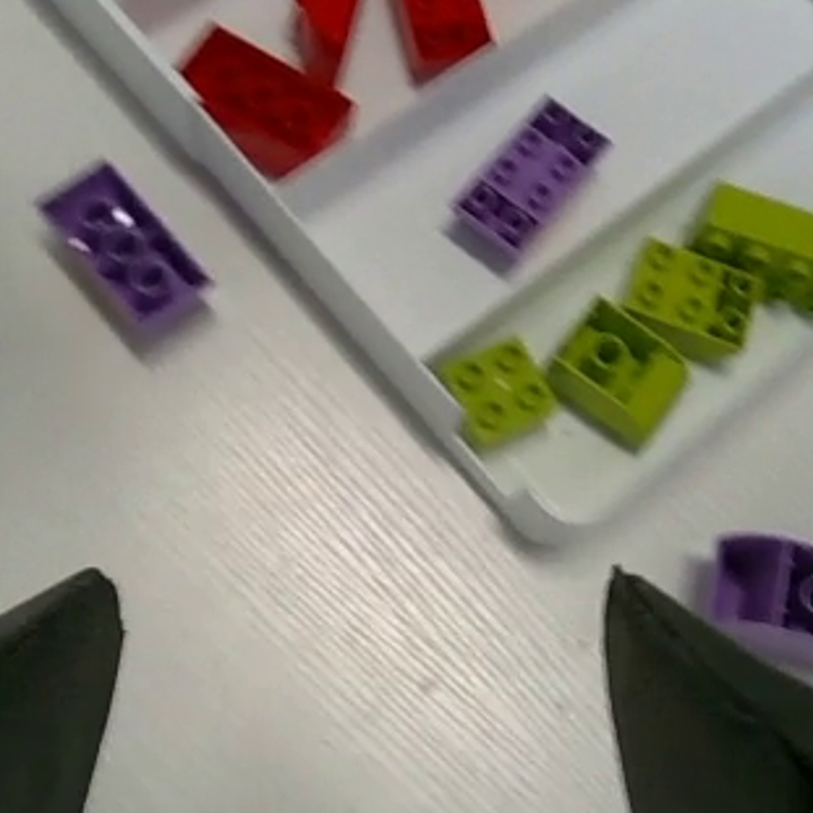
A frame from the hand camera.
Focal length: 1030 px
- Left or right: which way does the red lego @ (283, 116) travel to reach the white tray @ (701, 11) in this shot?
- Right.
- what move in the camera's directions, left/right, up/down and forward/back, gets the white tray @ (701, 11) to where the purple brick @ (155, 283) is? I need it in cm.
- Left by 21.7 cm / down by 13.1 cm / back by 6.8 cm.
- Does the width of the purple brick @ (155, 283) fall short of 6.7 cm?
- Yes.
- To get to the red lego @ (283, 116), does the purple lego @ (806, 605) need to travel up or down in the frame?
- Up.
- Horizontally in the image, is the purple lego @ (806, 605) on the left or the right of the purple brick @ (155, 283)?
- Right.
